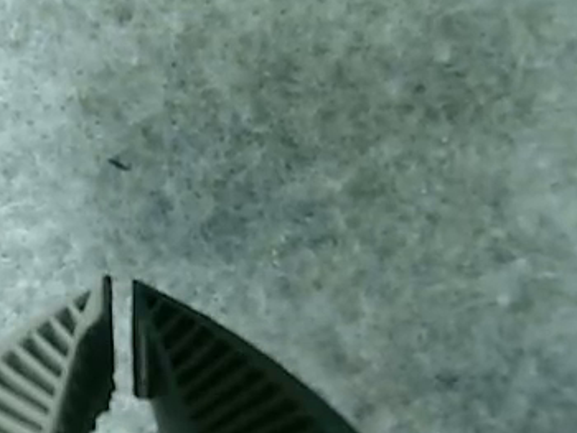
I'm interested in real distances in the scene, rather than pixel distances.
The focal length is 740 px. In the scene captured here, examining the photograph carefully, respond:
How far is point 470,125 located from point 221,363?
6.6 centimetres

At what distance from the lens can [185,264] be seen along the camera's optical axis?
0.14m

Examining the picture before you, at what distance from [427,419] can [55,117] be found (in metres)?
0.09

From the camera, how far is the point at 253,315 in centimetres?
14.0

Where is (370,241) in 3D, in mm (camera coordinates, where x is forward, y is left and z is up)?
(140, -15, -4)

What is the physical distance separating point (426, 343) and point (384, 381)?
0.01 meters

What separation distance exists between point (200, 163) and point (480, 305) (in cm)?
5.8

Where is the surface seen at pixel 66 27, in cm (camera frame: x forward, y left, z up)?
(12.9, 4.0, 3.4)

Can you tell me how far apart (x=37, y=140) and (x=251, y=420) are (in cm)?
6.9

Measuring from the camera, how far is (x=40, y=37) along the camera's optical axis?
12.9 centimetres

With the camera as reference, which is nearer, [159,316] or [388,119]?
[159,316]

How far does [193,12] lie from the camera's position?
131 mm

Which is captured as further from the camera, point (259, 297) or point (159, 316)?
point (259, 297)

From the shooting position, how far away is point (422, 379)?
145 millimetres

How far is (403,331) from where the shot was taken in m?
0.14

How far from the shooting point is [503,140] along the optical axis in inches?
5.50

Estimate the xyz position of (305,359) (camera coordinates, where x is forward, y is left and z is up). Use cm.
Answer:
(14.3, -0.3, -2.7)

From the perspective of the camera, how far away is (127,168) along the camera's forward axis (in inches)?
5.28

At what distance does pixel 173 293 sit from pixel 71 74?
45mm

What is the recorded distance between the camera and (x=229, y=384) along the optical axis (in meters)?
0.10
